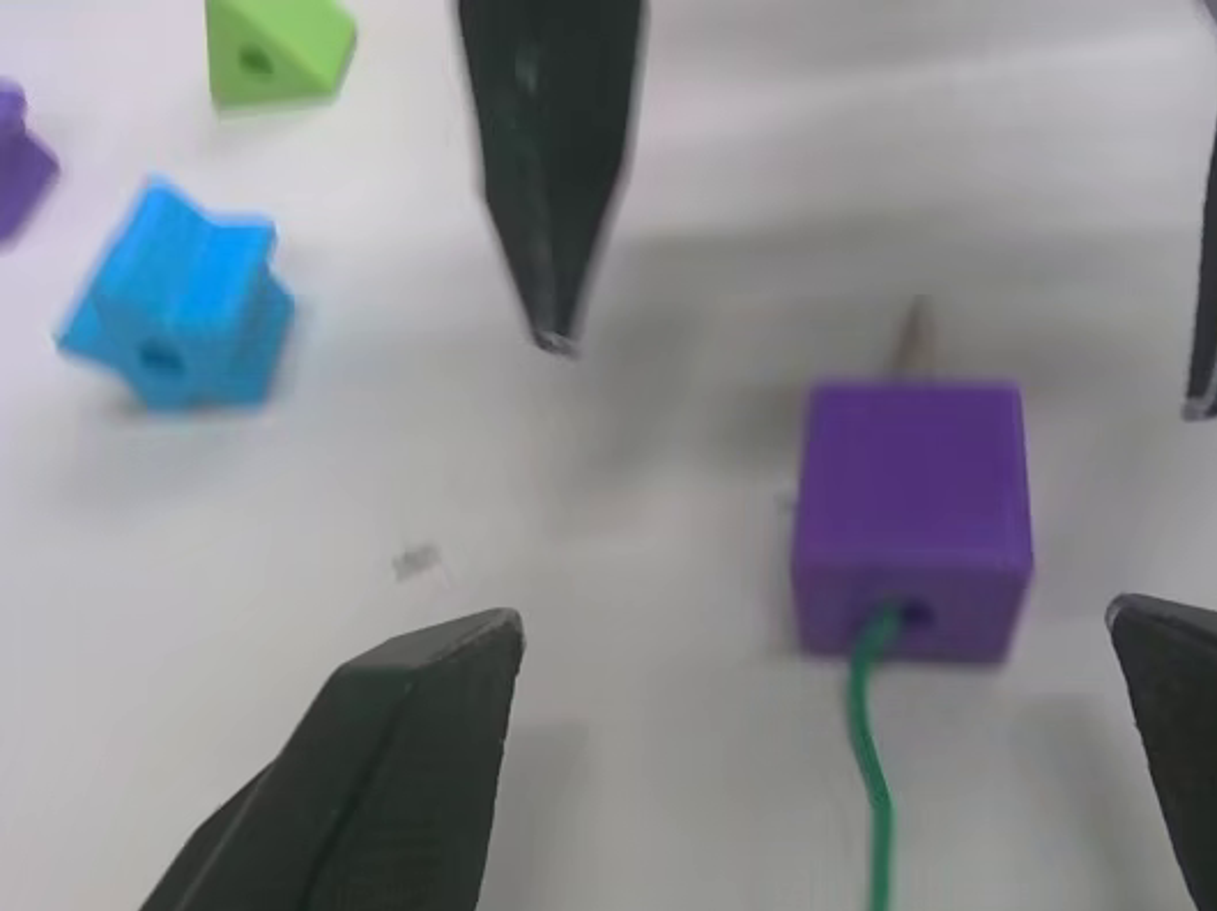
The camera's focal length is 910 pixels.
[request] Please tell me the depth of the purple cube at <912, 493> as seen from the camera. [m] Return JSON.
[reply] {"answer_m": 0.110}
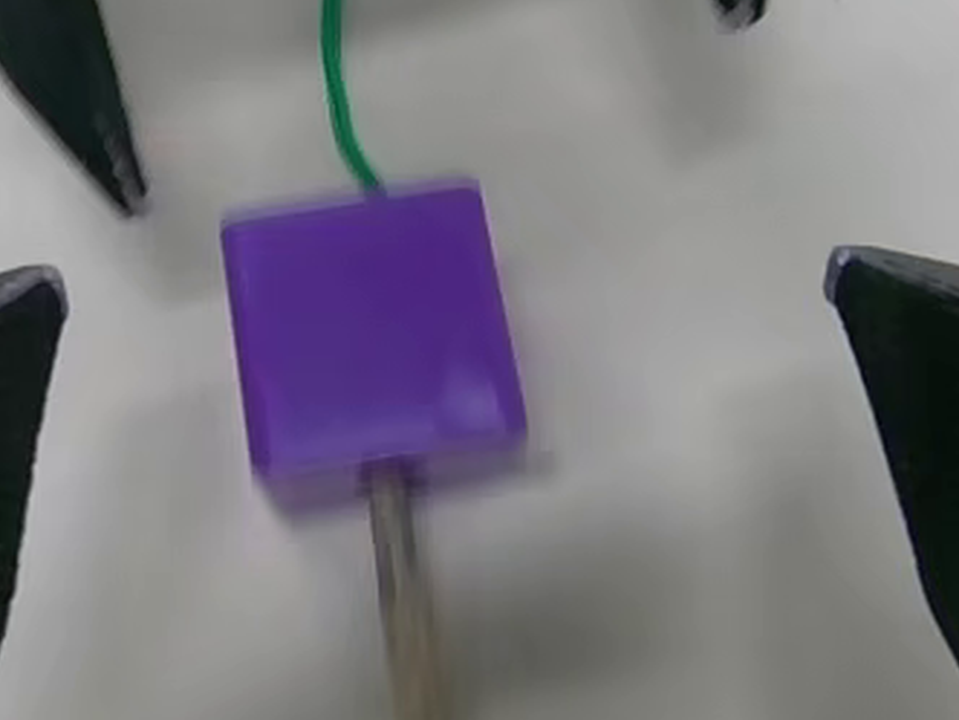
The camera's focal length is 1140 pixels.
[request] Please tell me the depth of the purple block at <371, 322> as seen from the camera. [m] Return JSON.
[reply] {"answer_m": 0.118}
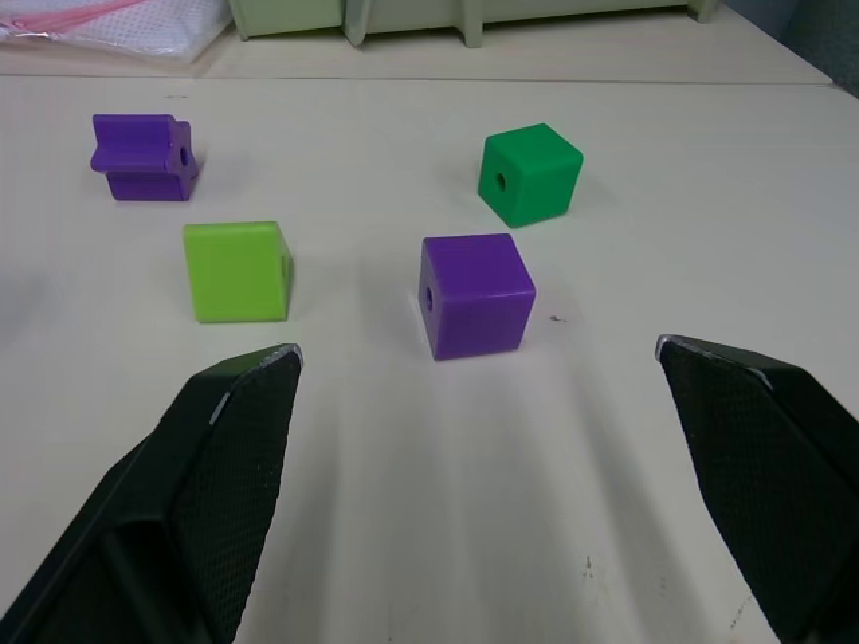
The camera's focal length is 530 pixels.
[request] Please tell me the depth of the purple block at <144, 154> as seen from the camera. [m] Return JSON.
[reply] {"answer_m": 0.200}
